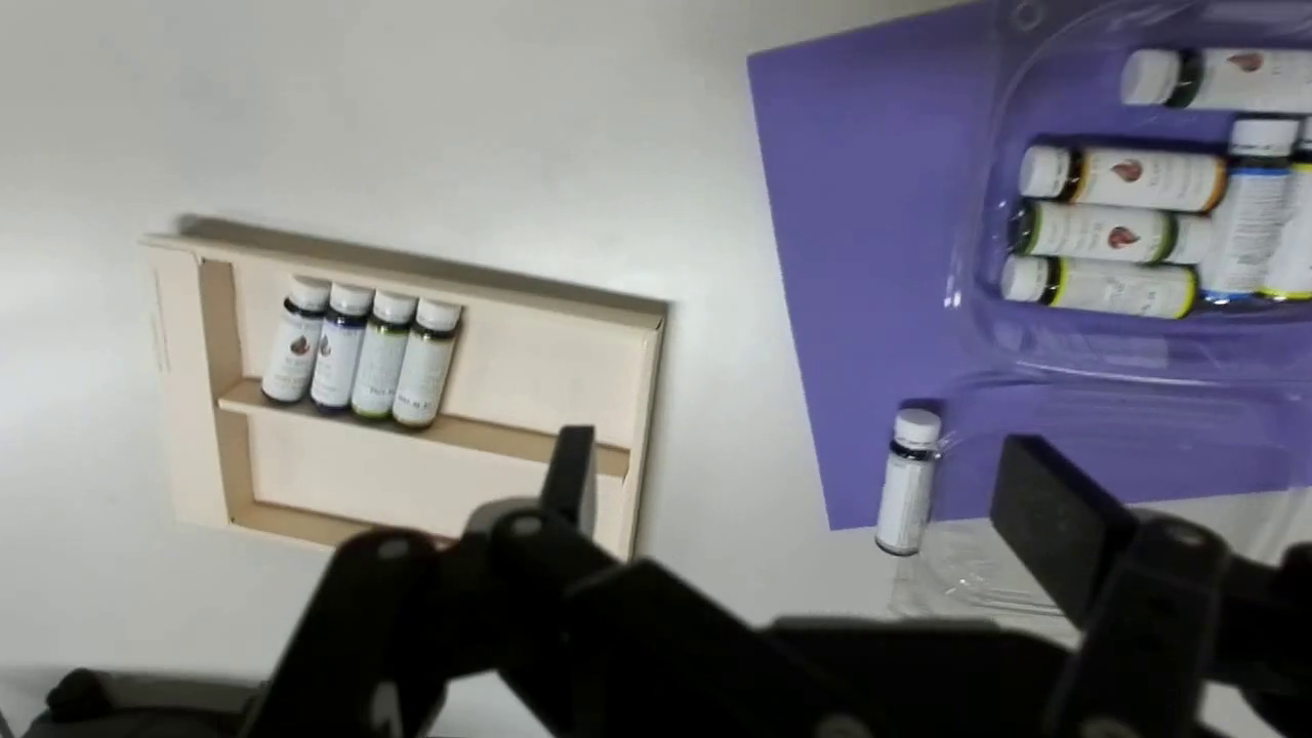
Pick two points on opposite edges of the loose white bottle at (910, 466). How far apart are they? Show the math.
Actual size ≈ 8.3 cm
Endpoints: (896, 554), (920, 408)
Size in the image = sqrt((920 - 896)^2 + (554 - 408)^2) = 148 px
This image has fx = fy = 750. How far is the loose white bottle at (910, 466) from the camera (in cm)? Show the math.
Depth = focal length * actual size / size in the image = 750 * 8.3 / 148 = 42.1 cm
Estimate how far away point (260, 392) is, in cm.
44.5
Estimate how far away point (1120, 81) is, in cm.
33.1
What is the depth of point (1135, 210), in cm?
33.0
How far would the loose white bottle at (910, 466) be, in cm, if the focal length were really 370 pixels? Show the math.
Depth = focal length * actual size / size in the image = 370 * 8.3 / 148 = 20.8 cm
